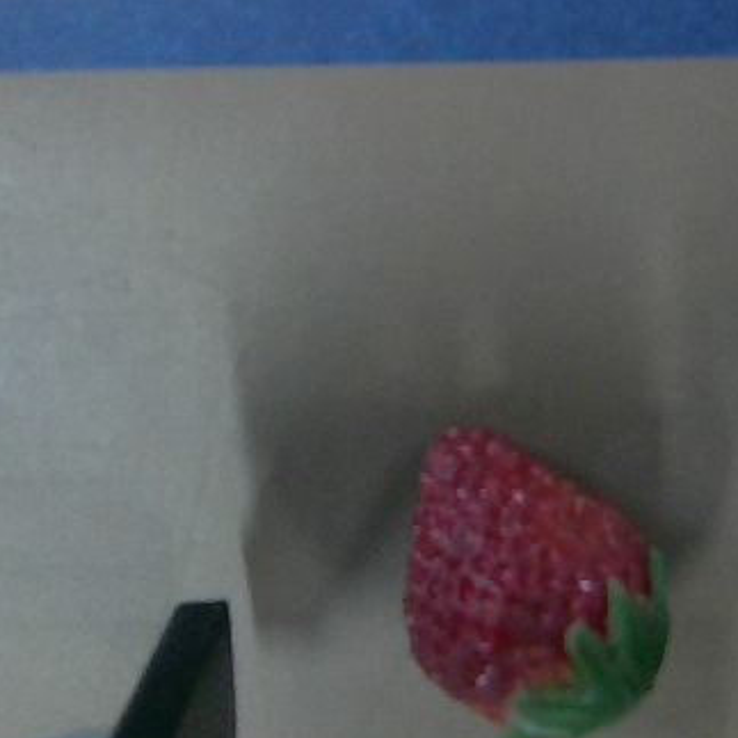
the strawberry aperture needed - 3 cm.
